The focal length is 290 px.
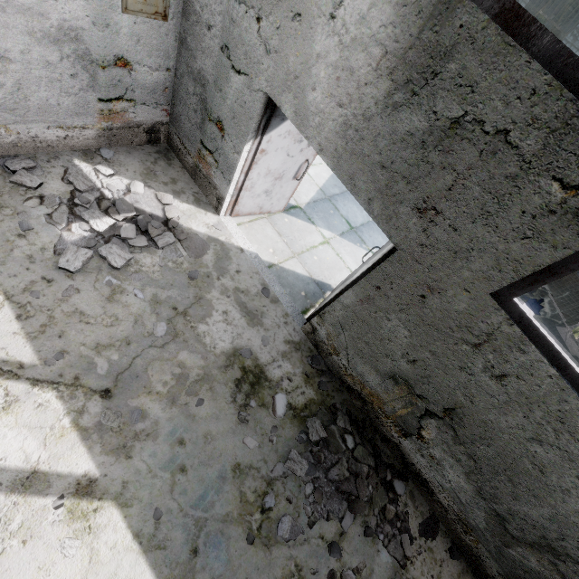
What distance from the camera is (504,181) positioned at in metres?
2.19

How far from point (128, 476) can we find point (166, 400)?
2.54 feet

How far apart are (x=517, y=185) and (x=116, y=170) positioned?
5178mm

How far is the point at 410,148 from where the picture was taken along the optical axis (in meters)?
2.55

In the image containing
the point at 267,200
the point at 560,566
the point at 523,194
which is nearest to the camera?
the point at 523,194

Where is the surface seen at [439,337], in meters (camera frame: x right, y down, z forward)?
(1.58, 0.51, 3.05)

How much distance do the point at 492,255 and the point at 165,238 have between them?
4036 mm

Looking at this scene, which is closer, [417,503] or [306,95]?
[306,95]

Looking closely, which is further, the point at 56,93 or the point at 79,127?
the point at 79,127

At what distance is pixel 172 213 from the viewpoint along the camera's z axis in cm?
458

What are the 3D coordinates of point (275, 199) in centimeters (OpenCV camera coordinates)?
(-26, -167, 537)

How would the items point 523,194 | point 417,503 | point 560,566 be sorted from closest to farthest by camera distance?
1. point 523,194
2. point 560,566
3. point 417,503

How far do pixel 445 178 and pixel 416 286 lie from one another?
1.06m

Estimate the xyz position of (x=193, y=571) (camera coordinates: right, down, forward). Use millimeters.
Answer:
(-930, 2721, 2795)

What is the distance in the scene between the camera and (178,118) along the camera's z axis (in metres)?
4.79

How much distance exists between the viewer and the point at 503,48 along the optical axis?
75.7 inches

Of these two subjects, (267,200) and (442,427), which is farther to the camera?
(267,200)

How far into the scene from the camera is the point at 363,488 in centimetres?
371

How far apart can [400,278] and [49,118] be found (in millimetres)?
5003

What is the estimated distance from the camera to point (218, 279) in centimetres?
446

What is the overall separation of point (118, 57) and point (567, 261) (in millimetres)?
5427

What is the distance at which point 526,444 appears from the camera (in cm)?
284

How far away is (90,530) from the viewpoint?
8.64 ft
